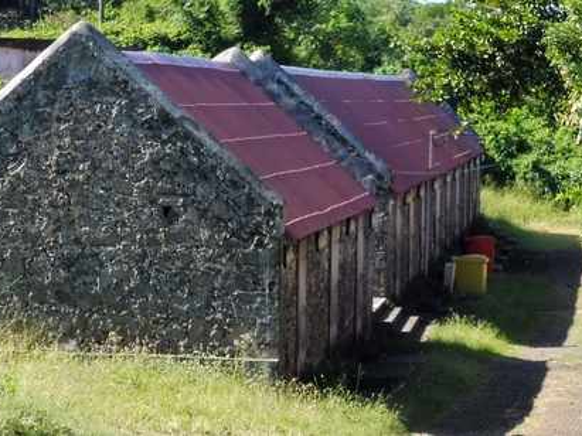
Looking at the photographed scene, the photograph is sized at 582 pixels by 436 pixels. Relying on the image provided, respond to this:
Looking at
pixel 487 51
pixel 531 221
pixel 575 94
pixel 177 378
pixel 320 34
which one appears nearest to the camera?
pixel 177 378

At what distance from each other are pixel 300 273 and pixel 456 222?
17.5m

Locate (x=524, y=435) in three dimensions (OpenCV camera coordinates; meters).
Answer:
(2.45, 2.28, 17.14)

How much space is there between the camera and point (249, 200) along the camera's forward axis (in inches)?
661

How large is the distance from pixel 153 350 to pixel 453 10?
419 inches

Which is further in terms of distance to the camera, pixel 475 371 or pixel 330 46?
pixel 330 46

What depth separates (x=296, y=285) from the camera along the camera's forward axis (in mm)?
17770

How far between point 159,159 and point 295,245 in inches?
69.5

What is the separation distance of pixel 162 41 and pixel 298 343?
3049cm

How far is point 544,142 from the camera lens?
44.2 metres

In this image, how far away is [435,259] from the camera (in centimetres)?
3076

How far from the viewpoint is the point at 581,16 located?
874 inches

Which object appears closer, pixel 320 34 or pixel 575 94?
pixel 575 94

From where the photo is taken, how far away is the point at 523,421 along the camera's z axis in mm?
18165

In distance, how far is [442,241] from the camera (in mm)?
32155

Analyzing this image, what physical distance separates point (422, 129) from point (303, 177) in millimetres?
13157

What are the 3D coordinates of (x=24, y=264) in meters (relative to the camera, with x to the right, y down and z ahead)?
(-2.80, 0.49, 17.57)

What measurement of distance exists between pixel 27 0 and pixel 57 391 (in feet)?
151

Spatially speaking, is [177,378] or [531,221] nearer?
[177,378]

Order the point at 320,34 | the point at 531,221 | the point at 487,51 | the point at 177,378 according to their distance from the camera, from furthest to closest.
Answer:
the point at 320,34
the point at 531,221
the point at 487,51
the point at 177,378

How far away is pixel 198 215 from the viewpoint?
1698 centimetres

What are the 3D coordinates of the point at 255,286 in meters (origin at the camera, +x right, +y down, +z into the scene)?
(-0.36, 0.70, 16.84)

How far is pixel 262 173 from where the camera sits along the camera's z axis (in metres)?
18.0
